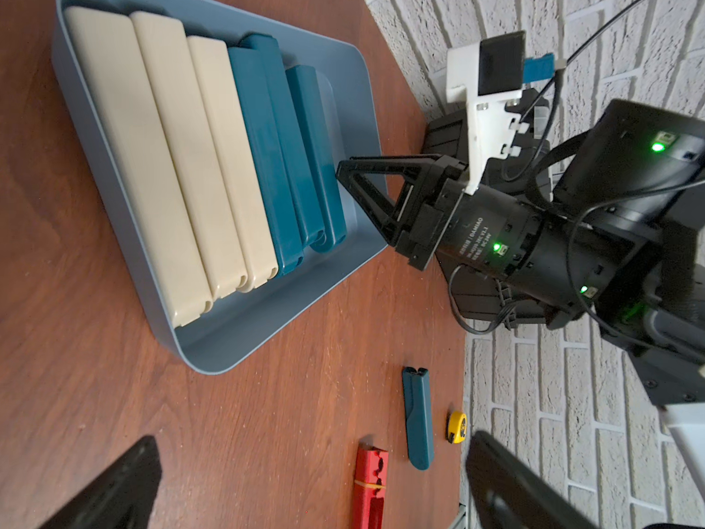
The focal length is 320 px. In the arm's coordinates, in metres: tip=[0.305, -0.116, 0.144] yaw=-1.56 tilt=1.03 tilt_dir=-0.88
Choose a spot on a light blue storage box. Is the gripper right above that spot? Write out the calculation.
Light blue storage box: at (247, 317)
Spot straight below the gripper: (126, 374)
Offset right in the image ≈ 0.070 m
Offset up in the image ≈ 0.027 m
Image right, in the arm's axes = (cos(yaw), sin(yaw)) = (cos(-1.56), sin(-1.56)) = (0.011, -1.000)
Image up, in the arm's axes = (-sin(yaw), cos(yaw)) = (1.000, 0.011)
Move = offset right × image right + offset up × image up = 0.070 × (0.011, -1.000) + 0.027 × (1.000, 0.011) = (0.028, -0.070) m
New position = tip + move = (0.305, -0.116) + (0.028, -0.070) = (0.333, -0.186) m
Distance to move = √(0.028² + (-0.070)²) = 0.075 m
Lined up (within 0.02 m)? 0.075 ≥ 0.02, so no
